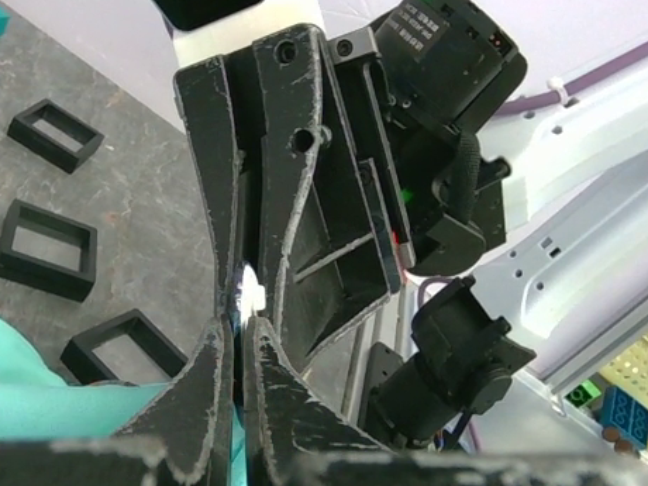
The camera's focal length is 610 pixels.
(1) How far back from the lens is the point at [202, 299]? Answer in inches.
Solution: 20.8 inches
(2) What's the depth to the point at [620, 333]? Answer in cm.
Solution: 82.1 centimetres
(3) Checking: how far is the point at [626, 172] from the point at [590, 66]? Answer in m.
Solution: 0.115 metres
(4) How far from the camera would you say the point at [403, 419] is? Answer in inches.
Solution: 21.1 inches
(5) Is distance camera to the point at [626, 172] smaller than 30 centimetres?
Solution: No
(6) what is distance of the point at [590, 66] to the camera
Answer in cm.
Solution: 37.0 centimetres
